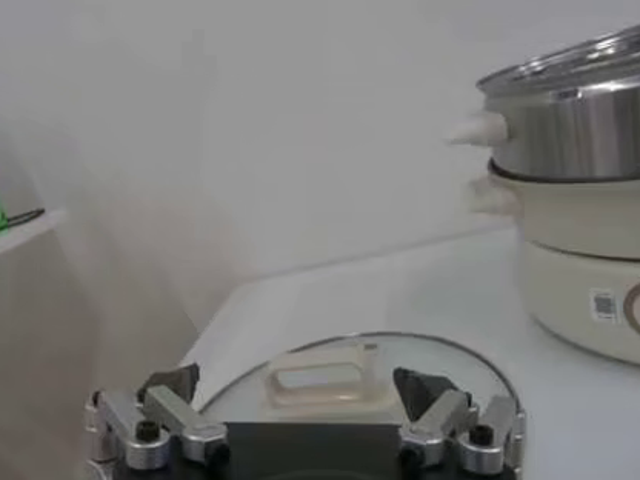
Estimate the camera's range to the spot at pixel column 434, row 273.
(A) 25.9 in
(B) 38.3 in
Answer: A
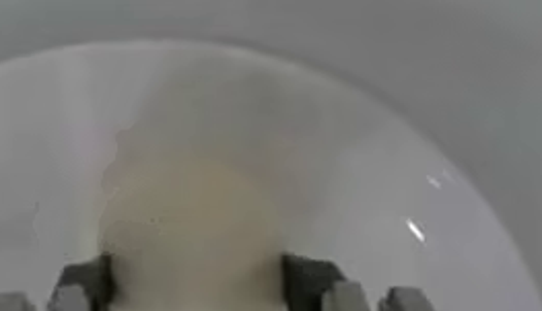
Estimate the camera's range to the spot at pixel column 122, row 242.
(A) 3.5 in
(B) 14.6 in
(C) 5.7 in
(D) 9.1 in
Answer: D
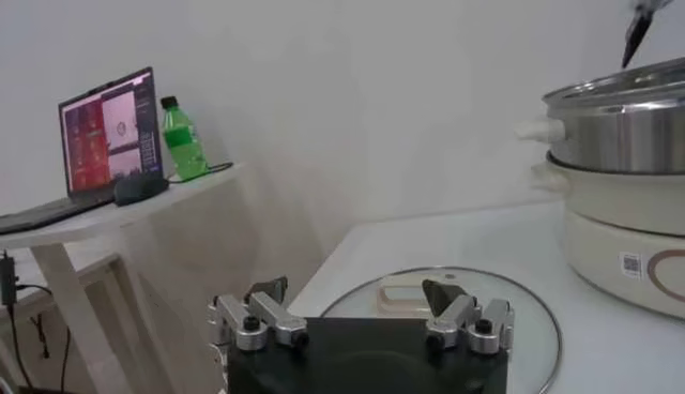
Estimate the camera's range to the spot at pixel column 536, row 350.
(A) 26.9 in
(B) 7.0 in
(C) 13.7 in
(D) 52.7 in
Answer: C
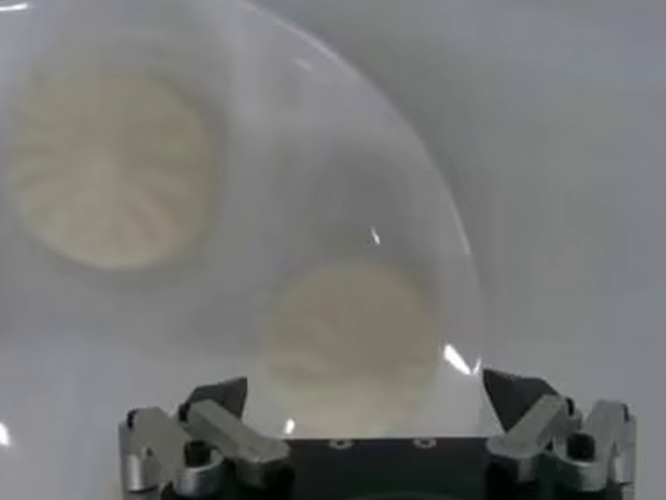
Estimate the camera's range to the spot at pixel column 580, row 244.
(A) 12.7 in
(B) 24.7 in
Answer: A
